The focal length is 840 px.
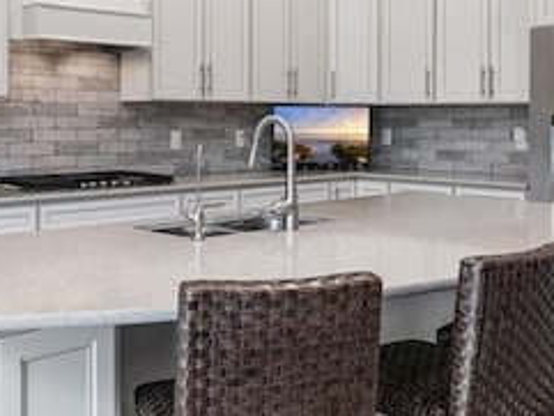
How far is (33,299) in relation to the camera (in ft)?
5.66

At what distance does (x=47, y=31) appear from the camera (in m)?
4.09

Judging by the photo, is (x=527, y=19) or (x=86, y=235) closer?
(x=86, y=235)

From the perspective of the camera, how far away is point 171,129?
5343mm

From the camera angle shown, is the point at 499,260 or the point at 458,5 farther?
the point at 458,5

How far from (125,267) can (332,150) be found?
3903 millimetres

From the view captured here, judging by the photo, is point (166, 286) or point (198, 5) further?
point (198, 5)

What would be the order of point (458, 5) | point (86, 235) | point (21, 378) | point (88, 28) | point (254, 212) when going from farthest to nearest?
point (458, 5) → point (88, 28) → point (254, 212) → point (86, 235) → point (21, 378)

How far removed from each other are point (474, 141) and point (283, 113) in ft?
4.25

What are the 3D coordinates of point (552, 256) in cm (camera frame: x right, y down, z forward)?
(62, 10, 197)

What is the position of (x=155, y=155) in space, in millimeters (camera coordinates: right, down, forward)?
(-766, -338, 5258)

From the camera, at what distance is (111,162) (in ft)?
16.5

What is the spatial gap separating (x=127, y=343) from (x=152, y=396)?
175 mm

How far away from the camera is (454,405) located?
192 cm

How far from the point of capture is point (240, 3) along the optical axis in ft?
17.1

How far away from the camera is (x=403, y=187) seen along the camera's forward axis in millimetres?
5468

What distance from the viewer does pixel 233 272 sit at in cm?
207

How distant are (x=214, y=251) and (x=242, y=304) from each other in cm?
81

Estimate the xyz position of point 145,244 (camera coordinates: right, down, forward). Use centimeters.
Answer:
(-38, 10, 248)

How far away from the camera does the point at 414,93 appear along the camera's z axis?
5543 millimetres

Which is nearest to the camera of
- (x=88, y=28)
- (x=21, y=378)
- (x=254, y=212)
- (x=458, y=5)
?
(x=21, y=378)

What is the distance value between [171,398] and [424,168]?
4.27 metres

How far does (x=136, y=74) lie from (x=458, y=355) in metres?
3.41
